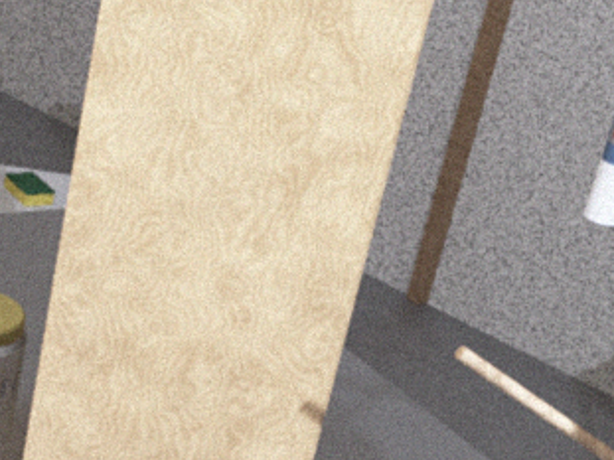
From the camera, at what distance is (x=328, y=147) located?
880 mm

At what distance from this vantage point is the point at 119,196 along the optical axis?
34.66 inches

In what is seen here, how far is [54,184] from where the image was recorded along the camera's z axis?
8.990 ft

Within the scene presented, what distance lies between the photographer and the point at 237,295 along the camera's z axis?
0.916 m

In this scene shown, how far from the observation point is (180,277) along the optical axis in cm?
90.7

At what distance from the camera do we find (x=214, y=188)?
88.4cm

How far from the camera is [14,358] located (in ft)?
3.487

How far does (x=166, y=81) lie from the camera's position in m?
0.853
